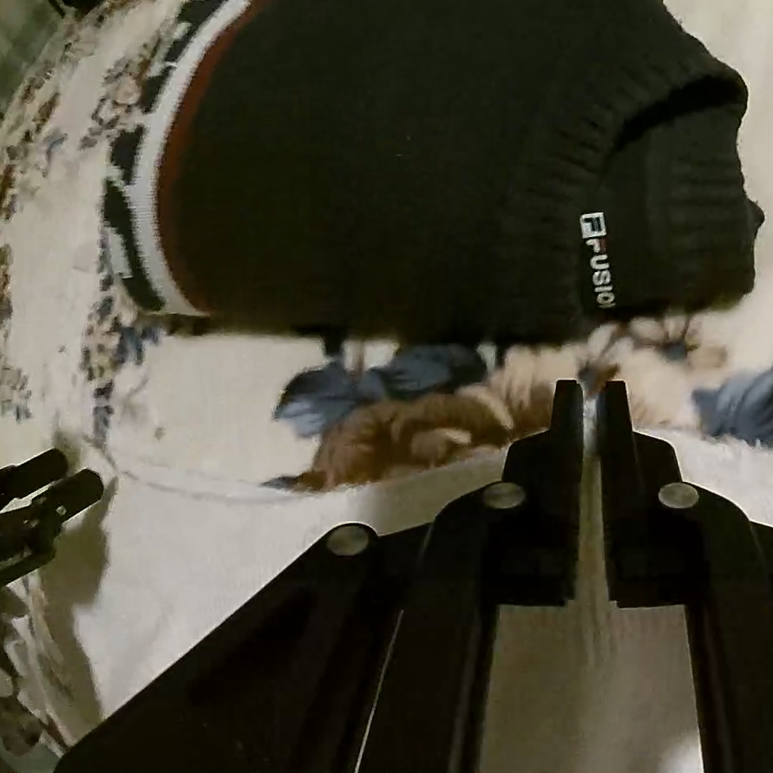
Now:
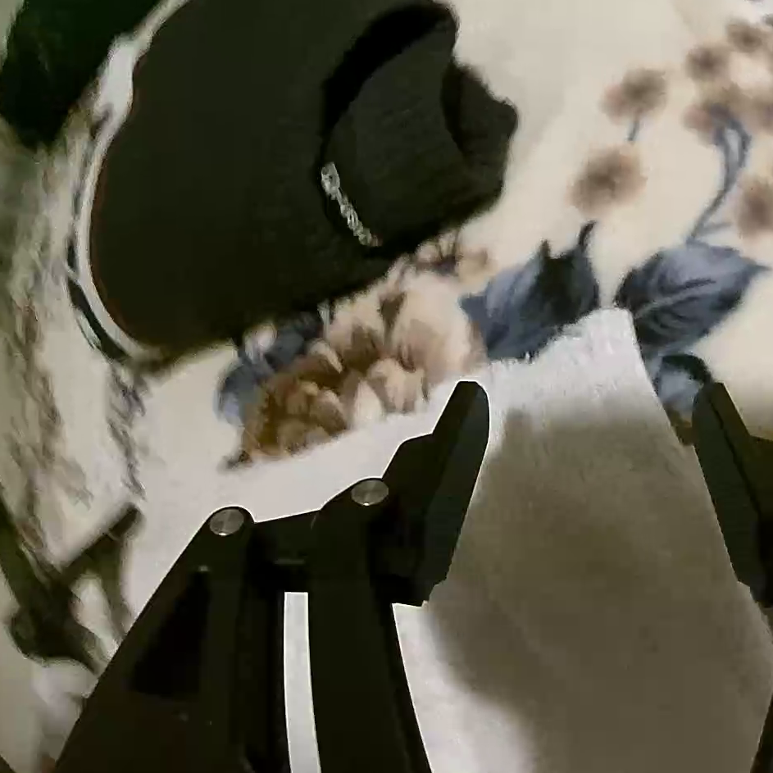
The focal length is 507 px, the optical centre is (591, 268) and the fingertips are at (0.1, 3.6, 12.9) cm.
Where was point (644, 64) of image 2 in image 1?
out of view
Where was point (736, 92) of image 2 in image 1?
out of view
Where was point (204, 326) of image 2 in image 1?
[309, 312]
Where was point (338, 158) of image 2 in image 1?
[607, 203]
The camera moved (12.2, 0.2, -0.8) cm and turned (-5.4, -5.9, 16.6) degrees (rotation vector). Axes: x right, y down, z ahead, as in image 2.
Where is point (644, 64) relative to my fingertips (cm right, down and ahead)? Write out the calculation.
Same point in image 1: out of view, so can't triangulate
Depth ~ 20.1 cm
Right of the camera ~ 2.2 cm
Down from the camera ~ -8.6 cm
From the fingertips = (right, down, depth) - fingertips = (2.2, -8.6, 20.1) - (0.1, 3.6, 12.9) = (2.1, -12.2, 7.2) cm
If I closed now, would that point be between the fingertips? no
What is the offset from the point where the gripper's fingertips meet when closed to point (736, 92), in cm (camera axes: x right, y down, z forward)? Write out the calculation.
Same point in image 1: out of view, so can't triangulate
Depth ~ 18.4 cm
Right of the camera ~ 5.7 cm
Down from the camera ~ -6.9 cm
From the fingertips = (right, down, depth) - fingertips = (5.7, -6.9, 18.4) - (0.1, 3.6, 12.9) = (5.6, -10.5, 5.5) cm
If I closed now, would that point be between the fingertips? no
